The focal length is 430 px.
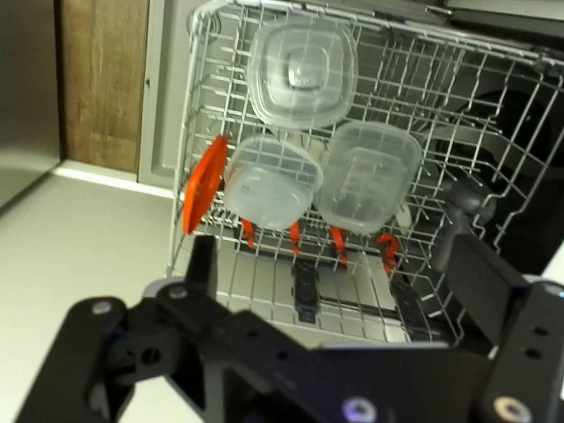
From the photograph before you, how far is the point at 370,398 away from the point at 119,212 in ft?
3.974

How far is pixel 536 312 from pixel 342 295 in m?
0.796

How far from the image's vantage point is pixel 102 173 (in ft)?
4.471

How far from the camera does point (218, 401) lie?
0.327ft

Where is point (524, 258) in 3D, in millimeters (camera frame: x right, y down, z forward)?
(362, 70, 672)

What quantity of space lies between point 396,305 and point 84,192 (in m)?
0.911

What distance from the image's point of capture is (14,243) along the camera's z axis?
95.4 centimetres

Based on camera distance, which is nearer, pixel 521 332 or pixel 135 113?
pixel 521 332

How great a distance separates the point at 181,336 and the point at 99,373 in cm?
2.5

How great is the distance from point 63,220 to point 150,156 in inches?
11.01

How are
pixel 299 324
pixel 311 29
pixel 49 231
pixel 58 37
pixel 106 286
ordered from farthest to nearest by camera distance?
pixel 58 37 > pixel 49 231 > pixel 106 286 > pixel 299 324 > pixel 311 29

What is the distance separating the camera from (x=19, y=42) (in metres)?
0.984

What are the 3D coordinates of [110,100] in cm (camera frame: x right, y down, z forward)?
(-52.1, -33.7, 127.6)

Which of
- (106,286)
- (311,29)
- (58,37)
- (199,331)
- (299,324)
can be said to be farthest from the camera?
(58,37)

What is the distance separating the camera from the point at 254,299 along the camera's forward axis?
2.627 ft

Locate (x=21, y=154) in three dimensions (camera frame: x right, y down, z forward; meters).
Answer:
(-0.672, -0.146, 1.073)

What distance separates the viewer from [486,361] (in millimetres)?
93

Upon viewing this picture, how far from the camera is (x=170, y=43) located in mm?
1039

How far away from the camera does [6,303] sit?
2.603 feet

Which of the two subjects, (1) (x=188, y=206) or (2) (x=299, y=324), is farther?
(2) (x=299, y=324)

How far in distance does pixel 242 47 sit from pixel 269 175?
234 mm

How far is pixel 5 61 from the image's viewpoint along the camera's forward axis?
94.0 cm

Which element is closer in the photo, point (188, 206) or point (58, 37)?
point (188, 206)
